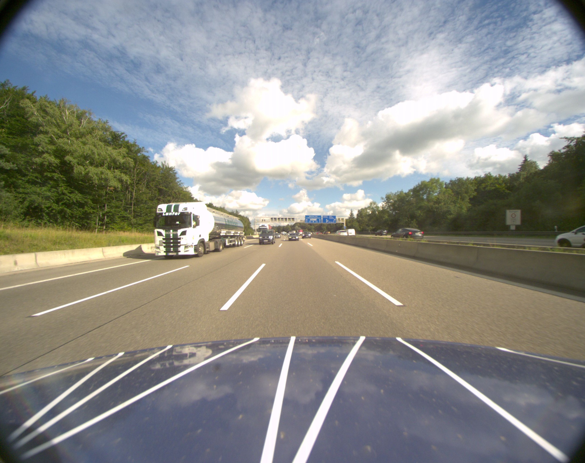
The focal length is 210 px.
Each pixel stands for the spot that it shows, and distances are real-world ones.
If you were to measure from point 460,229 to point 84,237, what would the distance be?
54614 mm

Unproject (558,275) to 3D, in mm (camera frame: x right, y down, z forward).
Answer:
(6505, 1016, 5044)

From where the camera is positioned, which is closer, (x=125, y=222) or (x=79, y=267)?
(x=79, y=267)

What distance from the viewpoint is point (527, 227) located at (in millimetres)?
28471

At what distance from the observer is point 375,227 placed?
258ft

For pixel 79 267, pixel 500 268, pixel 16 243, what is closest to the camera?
pixel 500 268

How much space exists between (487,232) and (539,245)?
15.9 meters

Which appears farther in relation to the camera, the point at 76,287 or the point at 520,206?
the point at 520,206

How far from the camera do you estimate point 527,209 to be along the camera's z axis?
94.5ft

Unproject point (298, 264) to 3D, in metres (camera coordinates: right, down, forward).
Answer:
(0.27, 1.55, 10.44)

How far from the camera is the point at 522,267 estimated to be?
5.83m

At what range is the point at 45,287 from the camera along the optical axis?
715cm

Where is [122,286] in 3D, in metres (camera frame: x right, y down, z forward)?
(-5.81, 1.78, 6.99)

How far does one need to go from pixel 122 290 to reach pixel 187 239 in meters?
6.59

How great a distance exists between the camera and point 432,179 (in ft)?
174

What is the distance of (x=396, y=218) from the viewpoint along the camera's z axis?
61822 mm

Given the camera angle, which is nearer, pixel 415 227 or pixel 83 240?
pixel 83 240

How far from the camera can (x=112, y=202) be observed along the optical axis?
36102 millimetres

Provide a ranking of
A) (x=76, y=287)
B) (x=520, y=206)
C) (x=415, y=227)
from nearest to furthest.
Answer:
(x=76, y=287)
(x=520, y=206)
(x=415, y=227)

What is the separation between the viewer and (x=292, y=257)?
13097 mm

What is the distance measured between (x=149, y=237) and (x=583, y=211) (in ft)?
161

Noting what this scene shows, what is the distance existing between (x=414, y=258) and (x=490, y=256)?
3.96m

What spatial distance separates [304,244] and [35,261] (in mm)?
20315
